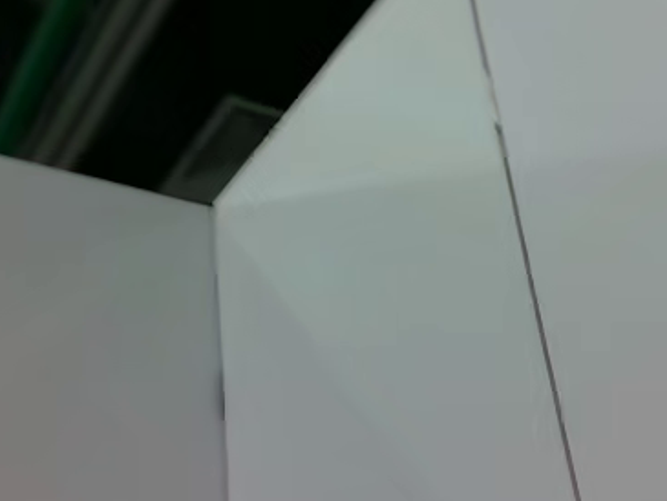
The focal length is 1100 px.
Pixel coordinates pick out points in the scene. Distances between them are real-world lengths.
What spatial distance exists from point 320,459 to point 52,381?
212 mm

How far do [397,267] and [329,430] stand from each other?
4.90 inches

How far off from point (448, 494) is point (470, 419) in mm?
45

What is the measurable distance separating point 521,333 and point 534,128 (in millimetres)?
122

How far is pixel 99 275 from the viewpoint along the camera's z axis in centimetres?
90.1

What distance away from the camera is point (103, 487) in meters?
0.80

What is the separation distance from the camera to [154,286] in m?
0.92

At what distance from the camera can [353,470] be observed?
726mm

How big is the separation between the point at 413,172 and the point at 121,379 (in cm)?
28.3

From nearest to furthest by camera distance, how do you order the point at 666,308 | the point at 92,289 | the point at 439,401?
the point at 666,308 < the point at 439,401 < the point at 92,289

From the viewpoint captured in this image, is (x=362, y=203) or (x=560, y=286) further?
(x=362, y=203)

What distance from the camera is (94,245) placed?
0.92 m

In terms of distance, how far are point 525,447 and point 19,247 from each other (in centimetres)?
46.7

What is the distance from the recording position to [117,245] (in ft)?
3.06

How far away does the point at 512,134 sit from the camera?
662mm

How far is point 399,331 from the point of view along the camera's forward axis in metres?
0.72

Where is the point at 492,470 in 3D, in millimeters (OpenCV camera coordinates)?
(87, 121, 606)

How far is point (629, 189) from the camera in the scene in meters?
0.56

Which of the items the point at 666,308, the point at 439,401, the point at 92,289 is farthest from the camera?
the point at 92,289

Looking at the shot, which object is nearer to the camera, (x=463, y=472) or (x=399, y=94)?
(x=463, y=472)

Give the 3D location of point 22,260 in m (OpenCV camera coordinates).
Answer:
(-0.243, 0.008, 0.871)

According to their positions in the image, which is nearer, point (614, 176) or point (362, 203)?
point (614, 176)

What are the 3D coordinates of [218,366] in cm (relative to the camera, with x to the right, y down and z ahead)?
(-9.5, 9.6, 91.2)
